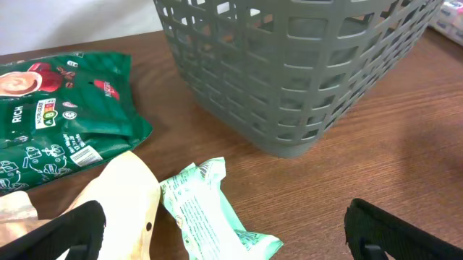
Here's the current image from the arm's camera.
fingertip closer (the mint green packet at pixel (x=210, y=209) or the cream packet at pixel (x=124, y=198)): mint green packet
